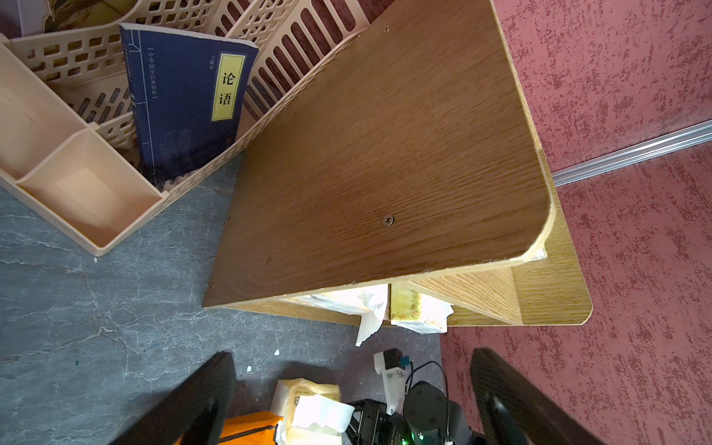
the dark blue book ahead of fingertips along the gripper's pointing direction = 10.2 in.
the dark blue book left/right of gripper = Left.
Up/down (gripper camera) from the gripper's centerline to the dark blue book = Up.
